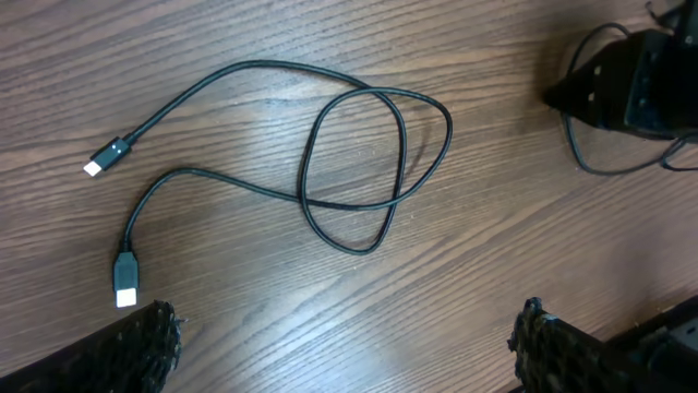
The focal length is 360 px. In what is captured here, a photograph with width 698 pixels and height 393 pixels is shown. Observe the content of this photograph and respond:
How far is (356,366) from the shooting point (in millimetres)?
331

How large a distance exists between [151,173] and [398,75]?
0.681 feet

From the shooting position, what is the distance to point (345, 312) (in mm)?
319

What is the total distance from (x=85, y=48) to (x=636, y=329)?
2.070 ft

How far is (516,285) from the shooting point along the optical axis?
37.4 centimetres

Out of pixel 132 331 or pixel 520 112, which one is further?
pixel 520 112

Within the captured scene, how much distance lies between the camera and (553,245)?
38.1cm

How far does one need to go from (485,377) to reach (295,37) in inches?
15.20

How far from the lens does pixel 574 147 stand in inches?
14.31

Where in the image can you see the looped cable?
[303, 190]

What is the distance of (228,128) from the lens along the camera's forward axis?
0.265 m

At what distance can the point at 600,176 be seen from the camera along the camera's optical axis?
0.385 metres

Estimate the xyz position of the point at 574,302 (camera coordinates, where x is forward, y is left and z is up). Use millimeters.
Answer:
(404, -258, -122)

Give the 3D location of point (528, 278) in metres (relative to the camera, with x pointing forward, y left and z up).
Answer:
(0.378, -0.191, -0.088)

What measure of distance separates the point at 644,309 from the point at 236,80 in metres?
0.541

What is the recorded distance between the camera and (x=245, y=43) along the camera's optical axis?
259mm

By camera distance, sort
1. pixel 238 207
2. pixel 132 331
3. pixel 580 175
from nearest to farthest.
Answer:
pixel 132 331 < pixel 238 207 < pixel 580 175

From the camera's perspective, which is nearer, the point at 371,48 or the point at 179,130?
the point at 179,130
